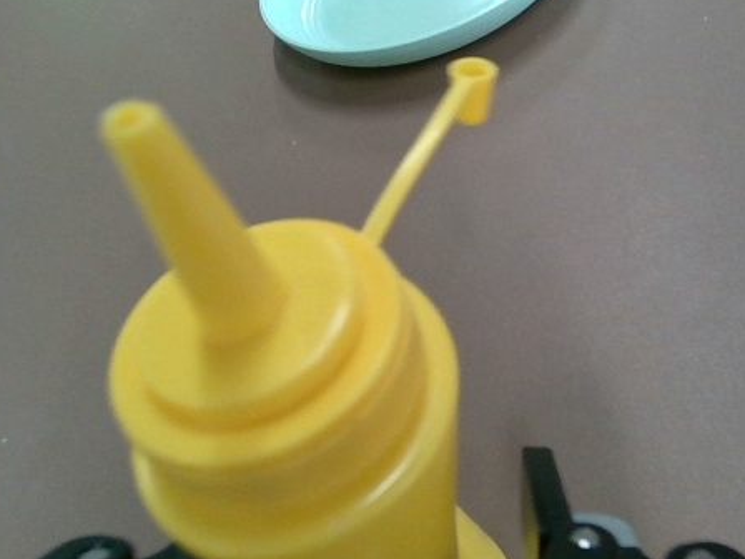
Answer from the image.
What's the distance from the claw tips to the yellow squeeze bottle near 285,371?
10.3 cm
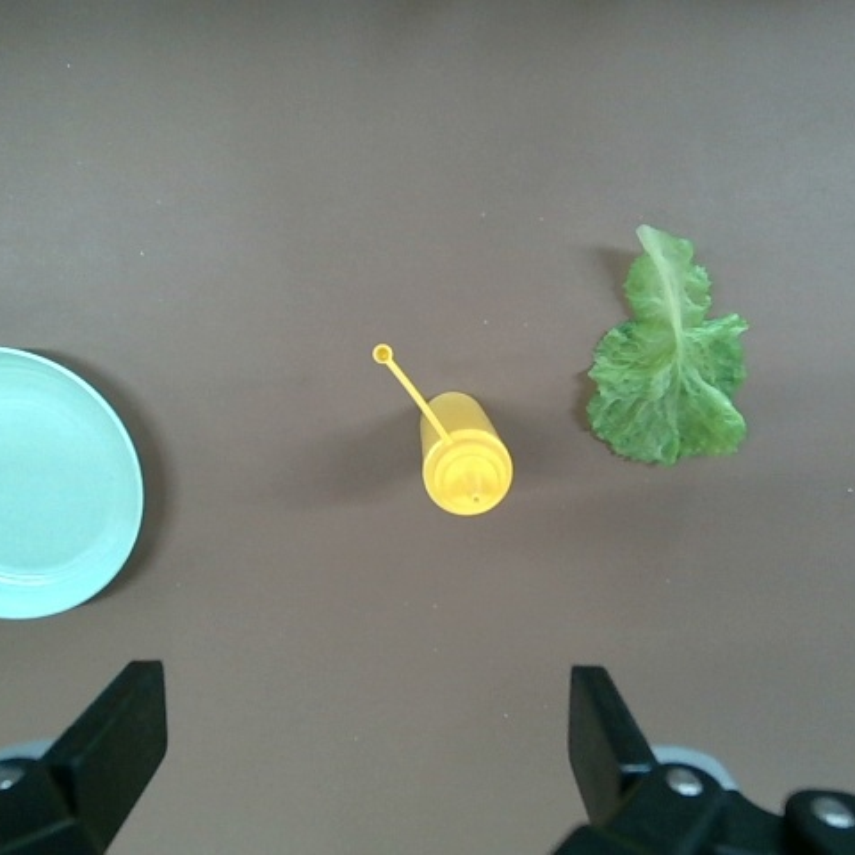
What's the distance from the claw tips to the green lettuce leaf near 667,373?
37.6 cm
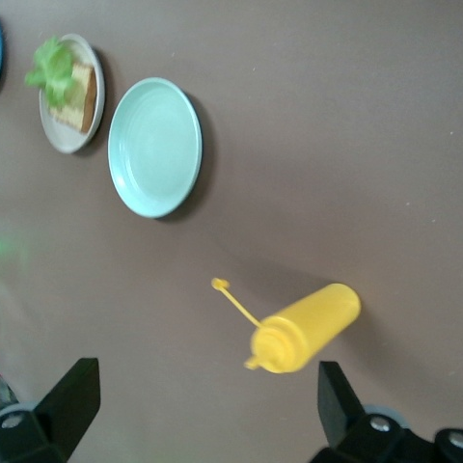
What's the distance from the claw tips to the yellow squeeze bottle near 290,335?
14.3 cm
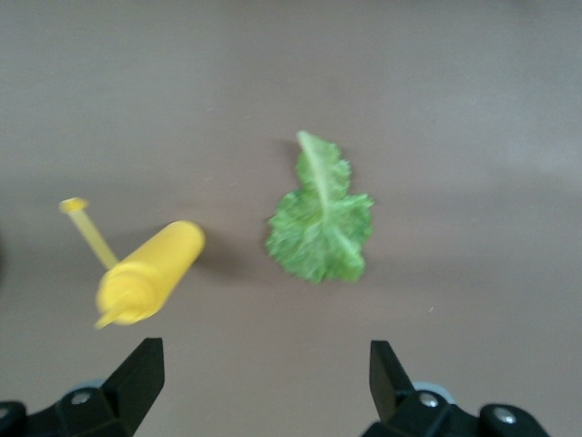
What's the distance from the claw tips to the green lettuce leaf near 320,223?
22.5 cm
